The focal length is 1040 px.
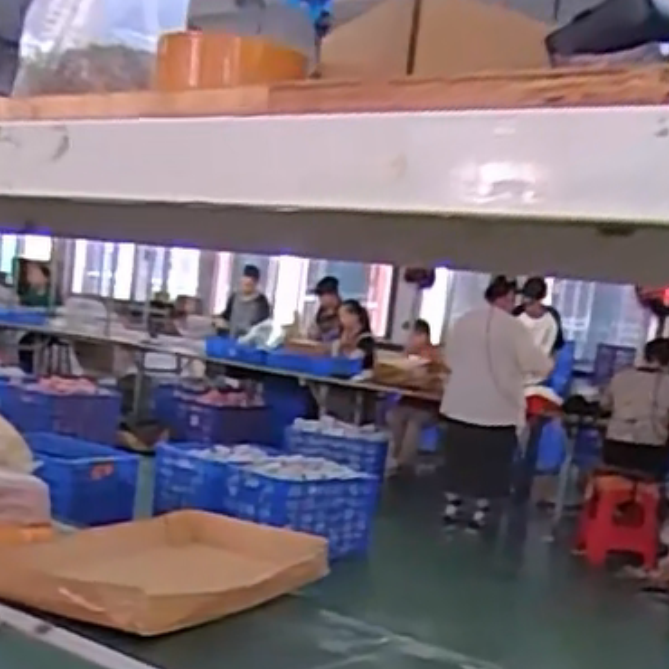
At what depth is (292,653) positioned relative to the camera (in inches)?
51.43

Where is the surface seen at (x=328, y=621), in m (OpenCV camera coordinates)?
(-0.009, 0.395, 1.397)

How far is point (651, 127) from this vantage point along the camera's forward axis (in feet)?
1.251

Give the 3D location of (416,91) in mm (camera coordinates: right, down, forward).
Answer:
(34, -99, 444)

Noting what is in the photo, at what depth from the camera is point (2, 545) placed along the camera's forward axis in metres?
1.472

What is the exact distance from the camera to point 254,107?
49.5 centimetres

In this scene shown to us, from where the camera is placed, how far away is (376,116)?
17.94 inches

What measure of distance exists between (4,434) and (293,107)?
1.550 m

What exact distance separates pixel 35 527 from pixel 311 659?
18.97 inches

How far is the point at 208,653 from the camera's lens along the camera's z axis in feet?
4.221

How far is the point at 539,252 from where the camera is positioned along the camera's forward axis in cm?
81.8

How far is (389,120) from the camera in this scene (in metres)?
0.456

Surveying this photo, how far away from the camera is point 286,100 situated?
0.485 metres

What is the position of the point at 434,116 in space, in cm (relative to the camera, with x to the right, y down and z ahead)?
(4.1, -8.8, 43.9)
